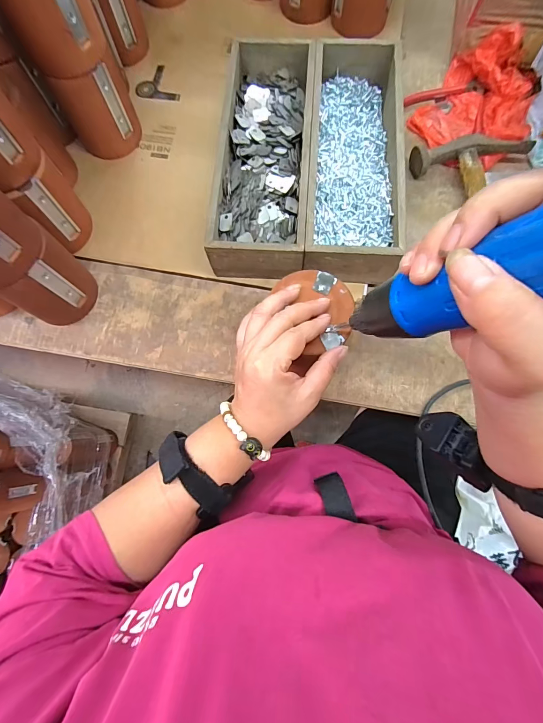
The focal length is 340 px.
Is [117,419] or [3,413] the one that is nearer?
[3,413]

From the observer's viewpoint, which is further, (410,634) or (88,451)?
(88,451)

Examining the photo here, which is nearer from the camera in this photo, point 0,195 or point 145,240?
point 0,195

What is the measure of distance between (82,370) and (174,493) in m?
0.988

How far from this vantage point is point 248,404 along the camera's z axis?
10.66 inches

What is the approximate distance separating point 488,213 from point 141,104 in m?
0.520

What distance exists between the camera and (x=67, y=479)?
28.41 inches

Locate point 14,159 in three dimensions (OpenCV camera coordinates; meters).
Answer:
(-0.228, -0.179, 0.302)

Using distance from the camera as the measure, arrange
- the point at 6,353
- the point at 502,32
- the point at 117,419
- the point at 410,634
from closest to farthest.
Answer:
the point at 410,634 < the point at 502,32 < the point at 117,419 < the point at 6,353

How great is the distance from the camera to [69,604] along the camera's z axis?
0.219 meters

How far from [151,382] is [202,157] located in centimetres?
78.0

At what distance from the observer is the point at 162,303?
1.351ft

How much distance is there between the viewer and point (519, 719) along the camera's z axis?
130 millimetres

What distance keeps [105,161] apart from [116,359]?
0.859 feet

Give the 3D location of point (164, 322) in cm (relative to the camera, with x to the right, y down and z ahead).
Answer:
(-12.8, -4.6, 40.6)

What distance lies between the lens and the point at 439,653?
0.153 metres

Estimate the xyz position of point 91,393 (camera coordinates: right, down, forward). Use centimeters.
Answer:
(-57.5, 10.2, 108.6)

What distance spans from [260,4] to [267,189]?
1.219 ft

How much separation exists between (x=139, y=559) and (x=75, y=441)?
59.7 centimetres

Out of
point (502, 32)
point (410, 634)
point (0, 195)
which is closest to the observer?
point (410, 634)

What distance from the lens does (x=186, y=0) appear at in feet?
1.653

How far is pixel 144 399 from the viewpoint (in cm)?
107.2

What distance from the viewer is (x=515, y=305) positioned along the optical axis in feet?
0.372
